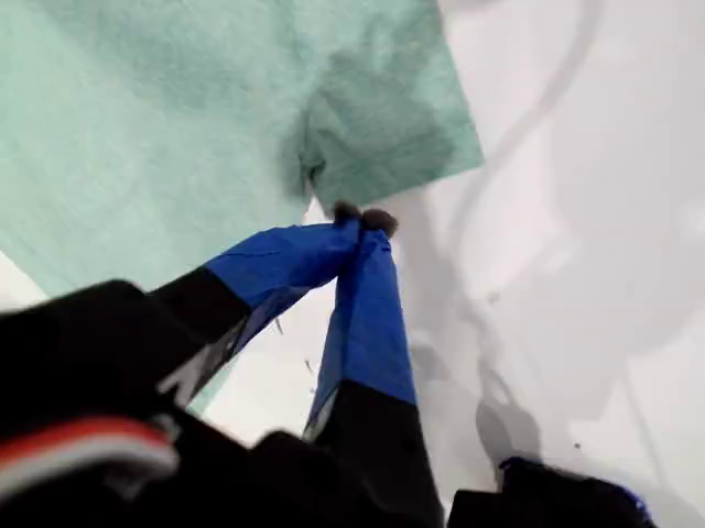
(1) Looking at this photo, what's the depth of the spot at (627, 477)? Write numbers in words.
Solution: thirty-one centimetres
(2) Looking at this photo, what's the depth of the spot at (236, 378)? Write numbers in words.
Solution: thirty-seven centimetres
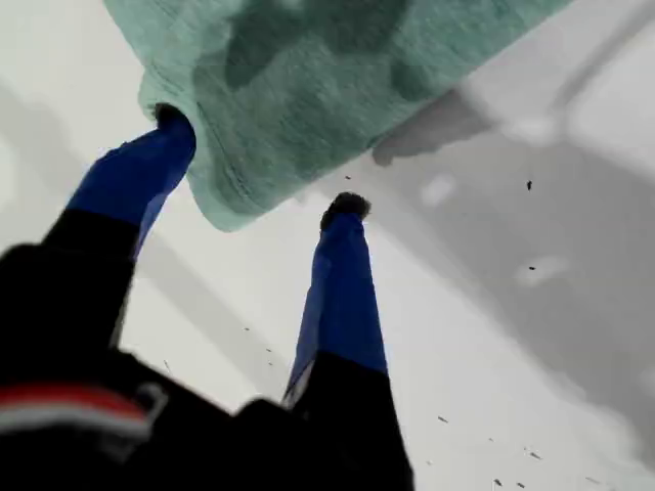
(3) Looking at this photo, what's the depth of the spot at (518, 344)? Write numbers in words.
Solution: eighteen centimetres
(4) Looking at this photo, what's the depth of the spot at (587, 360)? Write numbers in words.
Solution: seventeen centimetres
